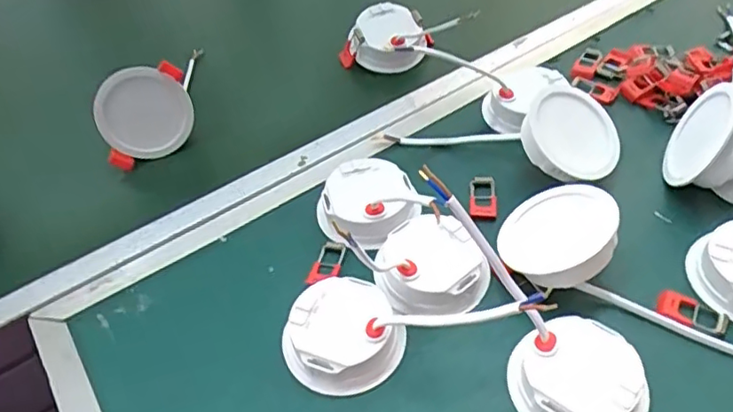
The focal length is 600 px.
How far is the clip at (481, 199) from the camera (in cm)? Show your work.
Edges: (483, 176), (483, 219)
Actual span: about 3.1 cm
Span in pixels = 219 - 176 = 43 px
Distance = focal length * actual span / span in pixels = 600 * 3.1 / 43 = 43.3 cm
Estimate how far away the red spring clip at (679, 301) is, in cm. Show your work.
Edges: (657, 297), (727, 328)
Actual span: about 4.5 cm
Span in pixels = sqrt((727 - 657)^2 + (328 - 297)^2) = 77 px
Distance = focal length * actual span / span in pixels = 600 * 4.5 / 77 = 35.1 cm
